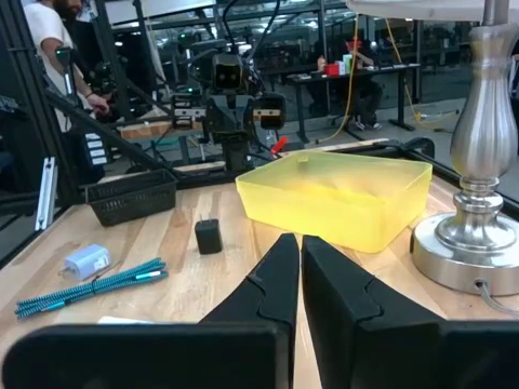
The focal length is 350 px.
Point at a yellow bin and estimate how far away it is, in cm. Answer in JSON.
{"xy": [293, 195], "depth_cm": 48.2}
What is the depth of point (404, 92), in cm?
455.7
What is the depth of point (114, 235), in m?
0.58
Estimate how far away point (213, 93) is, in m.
0.61
